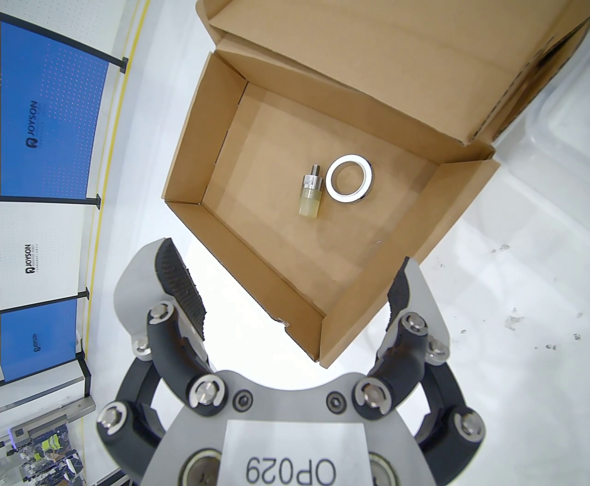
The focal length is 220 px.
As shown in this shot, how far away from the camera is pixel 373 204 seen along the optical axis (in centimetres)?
23.4

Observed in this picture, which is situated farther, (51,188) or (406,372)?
(51,188)

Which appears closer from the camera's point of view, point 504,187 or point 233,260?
point 504,187

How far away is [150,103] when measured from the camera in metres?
1.463

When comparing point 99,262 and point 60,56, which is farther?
point 99,262

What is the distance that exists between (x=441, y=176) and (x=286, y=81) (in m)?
0.184

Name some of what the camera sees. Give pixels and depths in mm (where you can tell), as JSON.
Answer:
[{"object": "metal ring", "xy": [349, 179]}, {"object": "small plug", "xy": [310, 196], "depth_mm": 255}]

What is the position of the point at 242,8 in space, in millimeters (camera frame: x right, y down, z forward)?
(-45, -261, 225)

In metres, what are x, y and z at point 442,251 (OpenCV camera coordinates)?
(0.151, 0.007, 0.204)

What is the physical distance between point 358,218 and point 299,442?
221 millimetres

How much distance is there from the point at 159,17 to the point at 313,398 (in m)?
2.169

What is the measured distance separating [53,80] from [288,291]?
2253 mm

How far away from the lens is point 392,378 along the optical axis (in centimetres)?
6.6

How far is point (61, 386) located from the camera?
2.657 metres

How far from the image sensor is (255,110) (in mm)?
307

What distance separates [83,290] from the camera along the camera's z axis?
2.547m

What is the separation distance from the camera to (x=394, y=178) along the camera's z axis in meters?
0.221

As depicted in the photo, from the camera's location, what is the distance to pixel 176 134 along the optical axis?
136.6cm
